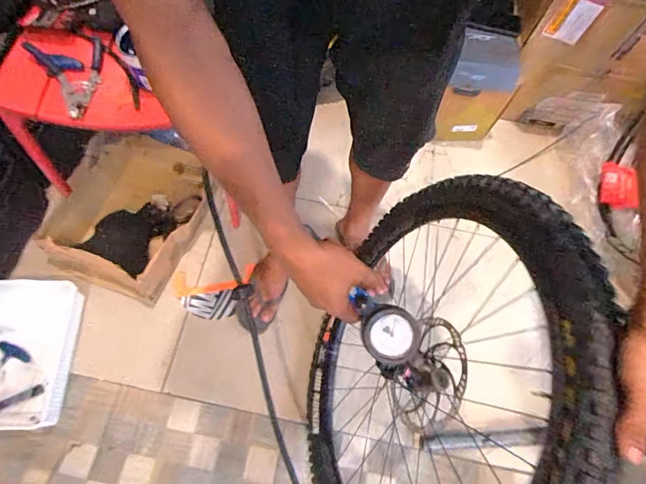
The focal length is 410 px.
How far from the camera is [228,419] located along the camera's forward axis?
0.951 meters

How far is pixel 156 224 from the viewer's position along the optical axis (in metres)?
1.130

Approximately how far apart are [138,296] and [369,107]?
0.742 meters

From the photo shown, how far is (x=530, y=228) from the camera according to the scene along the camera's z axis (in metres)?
0.575

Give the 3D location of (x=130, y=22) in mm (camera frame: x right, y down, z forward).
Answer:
(-152, -173, 317)

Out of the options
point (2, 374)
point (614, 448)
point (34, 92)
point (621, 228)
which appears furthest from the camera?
point (621, 228)

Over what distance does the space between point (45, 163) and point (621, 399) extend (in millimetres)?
1076

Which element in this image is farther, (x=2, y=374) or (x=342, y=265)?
(x=2, y=374)

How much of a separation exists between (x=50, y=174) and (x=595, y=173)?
1.507 meters

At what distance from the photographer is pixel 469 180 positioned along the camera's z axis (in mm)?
710

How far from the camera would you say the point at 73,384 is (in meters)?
0.927

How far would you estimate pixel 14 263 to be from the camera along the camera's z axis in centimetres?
104.4

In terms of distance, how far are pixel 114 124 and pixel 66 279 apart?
0.436 metres

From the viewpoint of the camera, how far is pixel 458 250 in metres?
0.705

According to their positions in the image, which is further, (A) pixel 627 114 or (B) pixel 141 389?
(A) pixel 627 114

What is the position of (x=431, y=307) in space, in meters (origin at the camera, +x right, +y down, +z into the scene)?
(0.188, 0.114, 0.730)

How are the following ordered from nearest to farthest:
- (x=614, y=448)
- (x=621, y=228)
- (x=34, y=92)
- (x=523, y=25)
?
(x=614, y=448)
(x=34, y=92)
(x=523, y=25)
(x=621, y=228)

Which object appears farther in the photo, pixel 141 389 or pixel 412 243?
pixel 141 389

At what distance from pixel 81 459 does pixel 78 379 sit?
0.567 feet

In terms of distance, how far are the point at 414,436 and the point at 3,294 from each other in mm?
1051

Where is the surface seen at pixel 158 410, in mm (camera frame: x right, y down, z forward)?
(-385, 394, 941)

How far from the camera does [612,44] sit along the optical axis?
1.100 m

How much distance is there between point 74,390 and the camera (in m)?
0.925
